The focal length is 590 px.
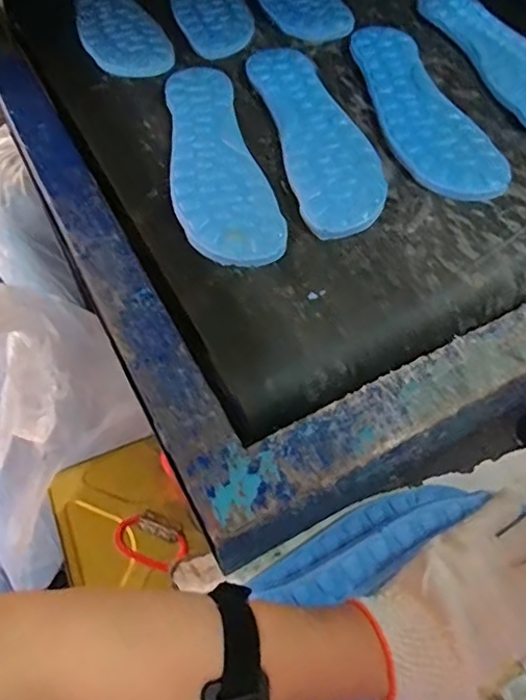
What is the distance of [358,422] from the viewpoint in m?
0.380

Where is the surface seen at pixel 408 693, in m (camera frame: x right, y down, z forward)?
(0.083, 0.196, 0.348)

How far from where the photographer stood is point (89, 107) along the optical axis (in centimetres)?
55.2

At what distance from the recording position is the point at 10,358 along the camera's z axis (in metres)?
0.858

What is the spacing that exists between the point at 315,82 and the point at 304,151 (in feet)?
0.331

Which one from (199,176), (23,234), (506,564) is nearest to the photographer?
(506,564)

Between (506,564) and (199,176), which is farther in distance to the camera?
(199,176)

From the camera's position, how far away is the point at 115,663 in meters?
0.271

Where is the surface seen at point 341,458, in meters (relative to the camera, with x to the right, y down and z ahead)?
(0.048, 0.066, 0.367)

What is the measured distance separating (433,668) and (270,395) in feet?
0.618

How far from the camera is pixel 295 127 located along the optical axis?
53.0 centimetres

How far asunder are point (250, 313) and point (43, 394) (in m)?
0.426

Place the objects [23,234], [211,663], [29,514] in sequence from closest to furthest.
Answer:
[211,663], [29,514], [23,234]

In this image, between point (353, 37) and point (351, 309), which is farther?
point (353, 37)

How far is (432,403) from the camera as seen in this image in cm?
38.7

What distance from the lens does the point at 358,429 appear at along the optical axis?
37.8cm

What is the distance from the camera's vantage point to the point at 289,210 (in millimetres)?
477

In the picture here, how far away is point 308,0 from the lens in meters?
0.639

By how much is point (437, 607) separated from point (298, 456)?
0.117m

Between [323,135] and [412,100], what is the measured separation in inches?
3.84

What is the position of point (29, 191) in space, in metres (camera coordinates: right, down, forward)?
(-0.339, -0.230, 0.847)

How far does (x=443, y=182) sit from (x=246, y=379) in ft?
0.782

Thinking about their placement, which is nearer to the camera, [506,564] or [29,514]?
[506,564]
